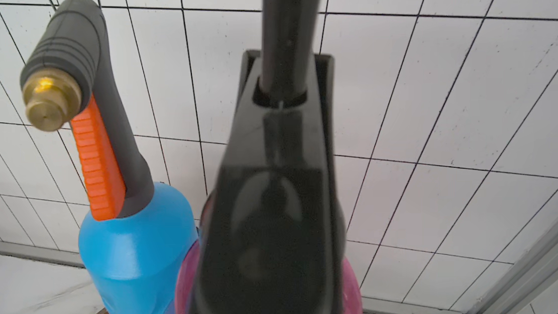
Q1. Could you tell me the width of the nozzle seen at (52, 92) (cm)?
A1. 2.2 cm

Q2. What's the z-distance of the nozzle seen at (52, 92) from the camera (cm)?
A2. 13.1 cm

